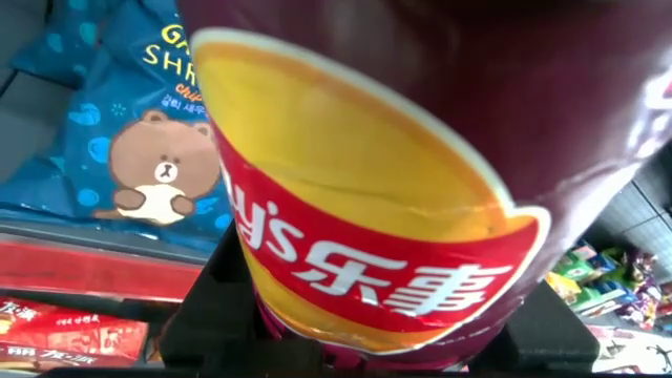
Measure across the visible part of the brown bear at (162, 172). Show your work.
True span ≈ 8.4 cm
Opposite edges: (151, 221), (174, 121)
Span in pixels = √((174 - 151)² + (221 - 121)²) = 103 px
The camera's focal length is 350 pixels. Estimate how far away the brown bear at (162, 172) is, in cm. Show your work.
Depth = focal length × true span / span in pixels = 350 × 8.4 / 103 = 28.5 cm
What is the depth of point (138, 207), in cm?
27.1
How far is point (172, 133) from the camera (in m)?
0.262
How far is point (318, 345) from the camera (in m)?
0.069
